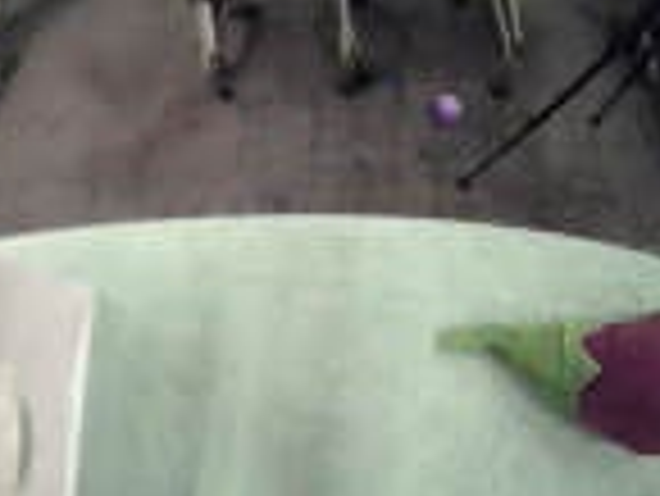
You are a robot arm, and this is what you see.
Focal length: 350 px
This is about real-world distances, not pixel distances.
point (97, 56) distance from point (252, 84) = 3.4 feet
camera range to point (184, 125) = 4.3 feet
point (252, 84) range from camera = 4.4 feet
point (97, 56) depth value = 5.2 feet
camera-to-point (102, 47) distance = 5.2 feet
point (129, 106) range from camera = 4.6 feet
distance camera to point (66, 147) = 4.5 feet
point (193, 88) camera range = 4.5 feet
